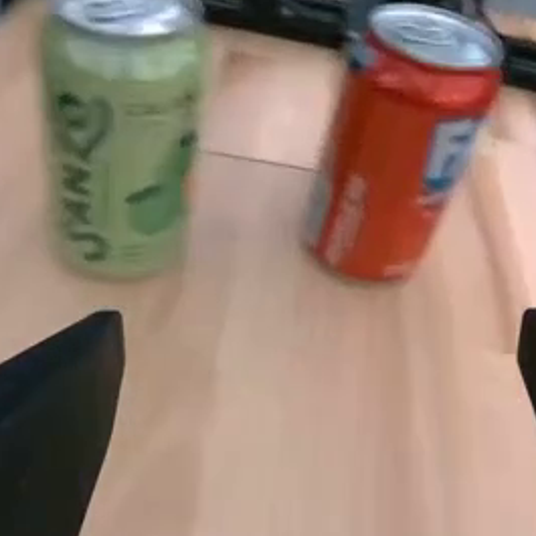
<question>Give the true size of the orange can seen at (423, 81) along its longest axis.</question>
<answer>12.7 centimetres</answer>
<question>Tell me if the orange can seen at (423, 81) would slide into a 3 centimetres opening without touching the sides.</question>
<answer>no</answer>
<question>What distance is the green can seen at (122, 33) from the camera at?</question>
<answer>23.2 centimetres</answer>
